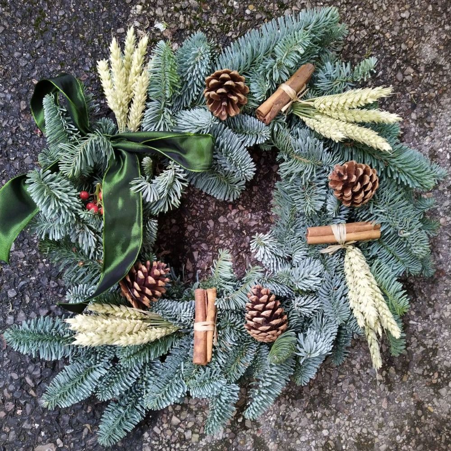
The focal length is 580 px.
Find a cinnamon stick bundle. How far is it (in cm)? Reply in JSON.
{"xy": [204, 325], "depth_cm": 63.1}
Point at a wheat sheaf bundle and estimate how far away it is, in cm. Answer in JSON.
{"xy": [367, 302], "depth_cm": 59.0}
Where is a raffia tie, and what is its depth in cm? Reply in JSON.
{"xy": [339, 238], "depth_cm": 63.3}
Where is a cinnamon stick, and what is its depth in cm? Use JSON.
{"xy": [200, 334], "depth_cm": 63.2}
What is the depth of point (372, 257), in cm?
65.1
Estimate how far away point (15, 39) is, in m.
0.662
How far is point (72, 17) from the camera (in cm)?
66.3
